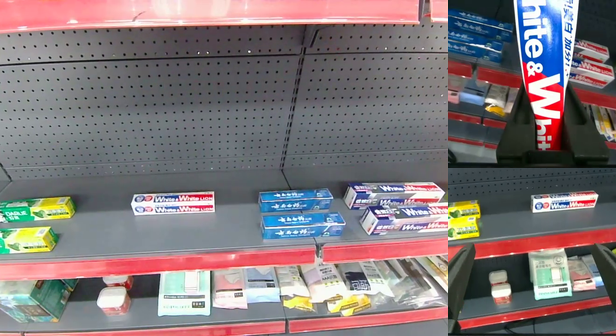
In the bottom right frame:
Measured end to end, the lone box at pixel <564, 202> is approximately 0.210 m.
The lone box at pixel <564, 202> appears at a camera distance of 0.476 m.
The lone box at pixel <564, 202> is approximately 0.054 m in width.
